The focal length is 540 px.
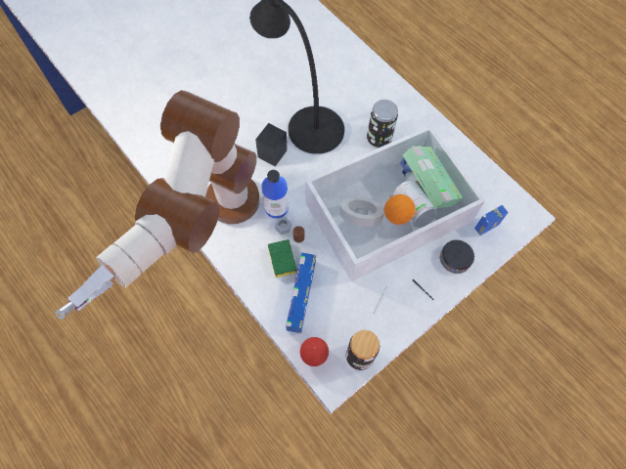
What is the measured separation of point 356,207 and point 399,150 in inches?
7.98

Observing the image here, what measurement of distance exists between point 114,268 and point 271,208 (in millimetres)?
525

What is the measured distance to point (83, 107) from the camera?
246.7 cm

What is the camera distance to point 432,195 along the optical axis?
4.462 ft

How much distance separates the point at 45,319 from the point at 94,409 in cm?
39.9

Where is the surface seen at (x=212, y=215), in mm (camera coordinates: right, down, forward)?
(-196, -37, 1068)

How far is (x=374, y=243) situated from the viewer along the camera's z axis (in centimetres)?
143.4

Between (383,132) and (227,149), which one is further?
(383,132)

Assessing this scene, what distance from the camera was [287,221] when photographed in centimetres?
143.9

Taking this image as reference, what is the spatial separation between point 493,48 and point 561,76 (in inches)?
14.11

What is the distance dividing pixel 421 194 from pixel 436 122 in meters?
0.340

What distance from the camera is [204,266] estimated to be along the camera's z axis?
215.9 cm

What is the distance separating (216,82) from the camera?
65.18 inches

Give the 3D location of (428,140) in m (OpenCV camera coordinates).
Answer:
(0.318, -0.259, 1.477)

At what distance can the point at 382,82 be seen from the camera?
1.668m

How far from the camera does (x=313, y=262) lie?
1364 mm

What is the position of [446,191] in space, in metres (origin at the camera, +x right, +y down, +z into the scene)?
(0.338, -0.108, 1.361)

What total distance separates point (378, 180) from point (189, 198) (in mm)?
648

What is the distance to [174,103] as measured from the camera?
107.4 cm

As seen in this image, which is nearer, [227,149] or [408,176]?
[227,149]
